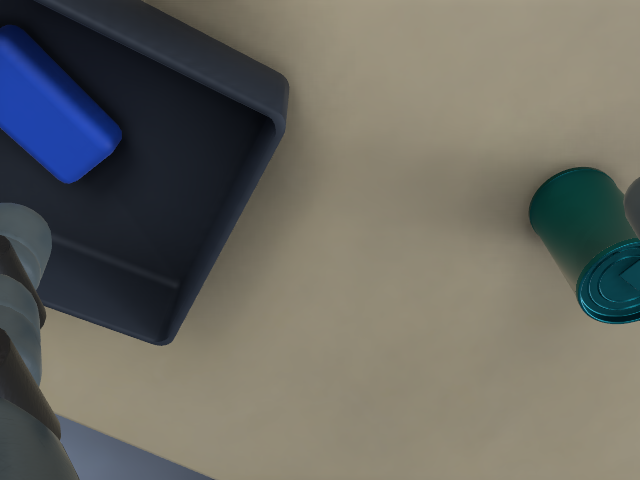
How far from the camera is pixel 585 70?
25.9 cm

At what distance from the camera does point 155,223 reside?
11.64 inches

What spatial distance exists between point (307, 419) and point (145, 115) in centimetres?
23.5

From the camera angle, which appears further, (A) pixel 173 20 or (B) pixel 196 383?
(B) pixel 196 383

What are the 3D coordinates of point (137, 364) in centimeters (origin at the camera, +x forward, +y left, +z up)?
(36.0, 11.6, -7.9)

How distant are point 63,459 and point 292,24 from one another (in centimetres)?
21.3

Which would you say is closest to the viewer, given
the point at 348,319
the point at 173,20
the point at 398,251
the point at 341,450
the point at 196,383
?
the point at 173,20

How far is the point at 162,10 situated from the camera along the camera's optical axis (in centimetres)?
24.2

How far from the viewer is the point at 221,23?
0.805 ft

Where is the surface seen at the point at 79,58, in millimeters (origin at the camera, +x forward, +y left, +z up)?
(248, 106, 80)

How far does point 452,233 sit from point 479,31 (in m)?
0.106

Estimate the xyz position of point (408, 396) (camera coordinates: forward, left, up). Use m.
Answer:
(0.380, -0.060, -0.105)

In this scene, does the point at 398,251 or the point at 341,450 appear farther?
the point at 341,450

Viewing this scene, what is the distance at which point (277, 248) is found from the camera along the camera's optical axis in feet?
1.022

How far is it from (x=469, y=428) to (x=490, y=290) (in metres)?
0.125

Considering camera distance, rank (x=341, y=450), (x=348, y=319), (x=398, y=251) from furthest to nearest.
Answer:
1. (x=341, y=450)
2. (x=348, y=319)
3. (x=398, y=251)

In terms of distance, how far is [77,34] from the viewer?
0.242m

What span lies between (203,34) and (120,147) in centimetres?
7.0

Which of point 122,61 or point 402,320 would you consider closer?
point 122,61

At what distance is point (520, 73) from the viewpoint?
0.259 m

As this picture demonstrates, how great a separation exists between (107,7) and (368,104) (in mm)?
119

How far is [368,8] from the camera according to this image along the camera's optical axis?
24.3 centimetres

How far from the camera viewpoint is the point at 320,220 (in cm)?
30.2
